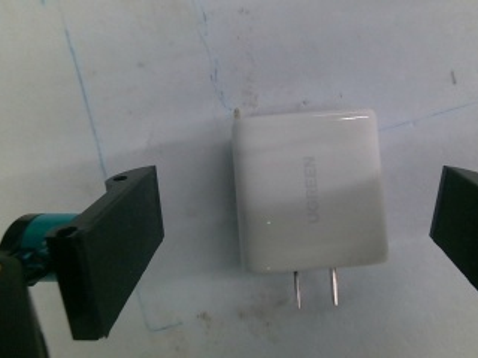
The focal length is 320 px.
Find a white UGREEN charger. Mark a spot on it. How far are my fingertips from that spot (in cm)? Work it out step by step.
Where the fingertips would meet: pixel (296, 197), depth ≈ 11.2 cm
White UGREEN charger: pixel (308, 167), depth ≈ 9.2 cm
Forward = object depth - fingertip depth = 9.2 - 11.2 = -2.0 cm
Right of the fingertips ≈ 0.1 cm
Down from the fingertips ≈ -1.0 cm
Total distance = √(forward² + right² + down²) = √((-2.0)² + 0.1² + (-1.0)²) = 2.2 cm
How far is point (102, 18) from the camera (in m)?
0.126
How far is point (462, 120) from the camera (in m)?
0.121
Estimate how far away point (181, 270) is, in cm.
12.0
